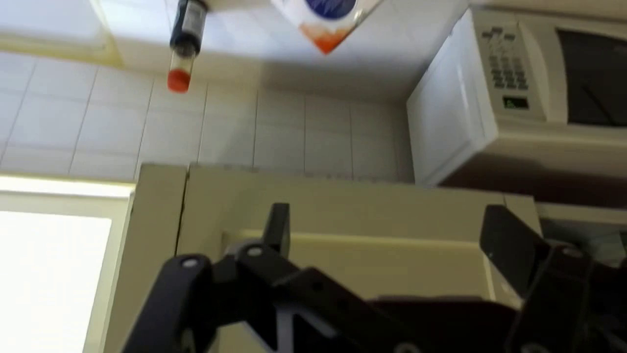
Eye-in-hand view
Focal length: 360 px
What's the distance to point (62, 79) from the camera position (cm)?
About 70.7 centimeters from the camera.
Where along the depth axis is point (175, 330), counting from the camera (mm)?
Around 82 millimeters.
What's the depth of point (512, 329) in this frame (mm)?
Looks like 75 millimeters.
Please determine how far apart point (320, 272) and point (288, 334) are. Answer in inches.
0.8 inches
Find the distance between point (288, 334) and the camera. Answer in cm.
I'd say 9.9 centimeters.
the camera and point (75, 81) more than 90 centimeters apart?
No.
